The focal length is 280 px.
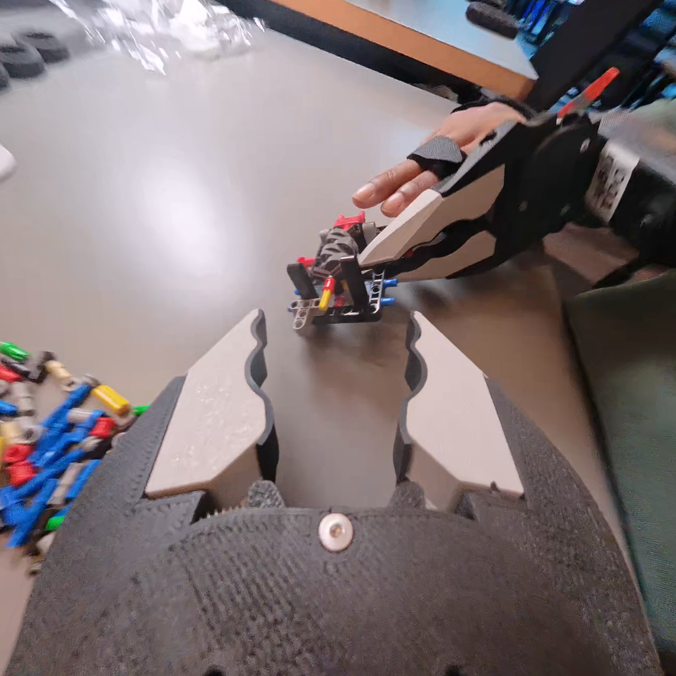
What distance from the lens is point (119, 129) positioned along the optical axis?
26.4 centimetres

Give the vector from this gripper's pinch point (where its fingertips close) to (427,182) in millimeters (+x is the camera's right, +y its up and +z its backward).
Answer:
(58, 86, -30)

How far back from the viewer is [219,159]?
0.907ft

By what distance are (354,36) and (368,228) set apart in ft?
1.789

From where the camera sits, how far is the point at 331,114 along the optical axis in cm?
38.3

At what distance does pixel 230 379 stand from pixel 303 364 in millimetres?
96

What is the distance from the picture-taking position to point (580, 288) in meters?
0.303

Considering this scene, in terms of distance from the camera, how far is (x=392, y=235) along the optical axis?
0.577 feet

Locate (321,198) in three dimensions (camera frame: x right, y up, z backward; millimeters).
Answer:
(-17, 139, -282)

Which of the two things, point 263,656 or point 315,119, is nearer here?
point 263,656

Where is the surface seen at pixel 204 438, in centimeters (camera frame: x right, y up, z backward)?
(-3.3, -2.5, -7.1)

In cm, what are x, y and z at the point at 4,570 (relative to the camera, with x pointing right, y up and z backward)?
(-12.8, -8.9, -10.9)

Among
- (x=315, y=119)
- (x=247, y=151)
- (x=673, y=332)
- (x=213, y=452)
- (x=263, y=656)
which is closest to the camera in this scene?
(x=263, y=656)

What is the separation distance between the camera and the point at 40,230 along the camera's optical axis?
0.624 feet

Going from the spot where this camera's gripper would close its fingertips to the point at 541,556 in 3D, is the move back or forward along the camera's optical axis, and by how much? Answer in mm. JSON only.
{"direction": "back", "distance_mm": 102}

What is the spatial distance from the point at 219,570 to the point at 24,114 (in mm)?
396

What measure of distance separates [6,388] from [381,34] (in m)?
0.678

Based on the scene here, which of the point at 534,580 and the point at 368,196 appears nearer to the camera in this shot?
the point at 534,580

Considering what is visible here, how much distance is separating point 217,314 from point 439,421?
0.160 meters

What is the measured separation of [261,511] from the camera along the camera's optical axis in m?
0.053

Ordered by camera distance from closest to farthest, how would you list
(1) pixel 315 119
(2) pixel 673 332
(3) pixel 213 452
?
(3) pixel 213 452
(2) pixel 673 332
(1) pixel 315 119

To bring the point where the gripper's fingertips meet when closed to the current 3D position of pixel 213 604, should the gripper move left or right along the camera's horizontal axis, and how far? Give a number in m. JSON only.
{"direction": "left", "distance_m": 0.019}

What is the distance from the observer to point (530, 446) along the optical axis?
70mm

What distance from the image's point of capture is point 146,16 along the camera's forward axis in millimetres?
370

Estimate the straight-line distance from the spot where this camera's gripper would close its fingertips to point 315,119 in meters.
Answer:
0.342

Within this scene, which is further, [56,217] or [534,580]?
[56,217]

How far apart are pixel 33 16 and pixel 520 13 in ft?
18.447
